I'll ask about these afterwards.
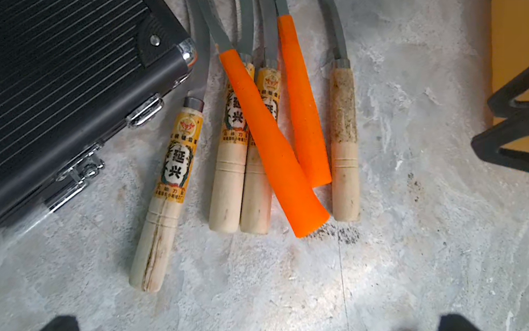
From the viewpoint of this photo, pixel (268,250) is 0.318 m away.
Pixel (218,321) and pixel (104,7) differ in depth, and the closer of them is pixel (104,7).
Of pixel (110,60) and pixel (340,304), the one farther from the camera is pixel (340,304).
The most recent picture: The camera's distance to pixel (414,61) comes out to 0.368 m.
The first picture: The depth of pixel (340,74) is 0.319 m.
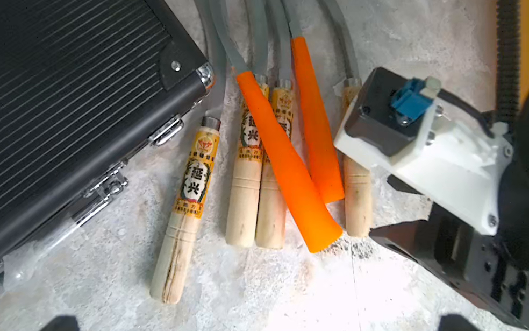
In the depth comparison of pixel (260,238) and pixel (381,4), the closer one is pixel (260,238).
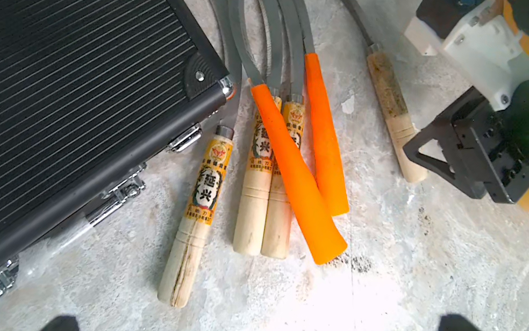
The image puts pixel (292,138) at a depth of 0.303 m.
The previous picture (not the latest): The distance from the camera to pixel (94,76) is 0.227 m.
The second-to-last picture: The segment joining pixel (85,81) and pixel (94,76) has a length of 0.007 m.
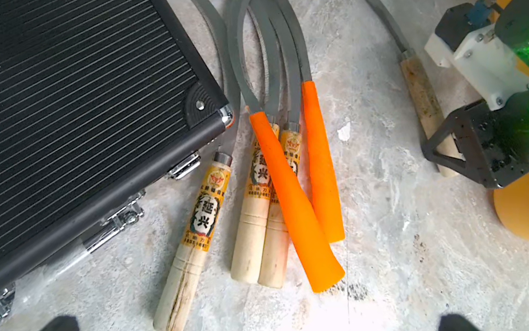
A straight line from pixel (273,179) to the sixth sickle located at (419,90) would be 0.206 m long.
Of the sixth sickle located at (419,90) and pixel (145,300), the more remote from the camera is the sixth sickle located at (419,90).
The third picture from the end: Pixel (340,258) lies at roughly 0.345 m from the camera.
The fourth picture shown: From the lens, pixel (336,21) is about 0.377 m away.
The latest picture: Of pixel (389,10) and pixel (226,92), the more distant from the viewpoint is pixel (389,10).
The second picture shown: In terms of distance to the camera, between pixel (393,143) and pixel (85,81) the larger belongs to pixel (85,81).
